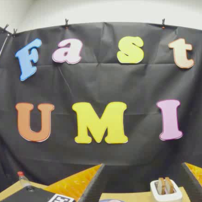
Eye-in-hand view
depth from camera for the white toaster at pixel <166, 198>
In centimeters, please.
The white toaster at pixel <166, 198> sits about 43.7 cm away.
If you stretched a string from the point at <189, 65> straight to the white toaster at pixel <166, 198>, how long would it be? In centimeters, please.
Roughly 101.9 cm.
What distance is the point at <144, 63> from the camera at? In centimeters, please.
Roughly 97.8 cm.
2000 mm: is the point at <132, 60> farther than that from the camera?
No
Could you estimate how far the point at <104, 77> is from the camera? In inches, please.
Roughly 38.5 in from the viewpoint.
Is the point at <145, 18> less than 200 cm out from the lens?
Yes
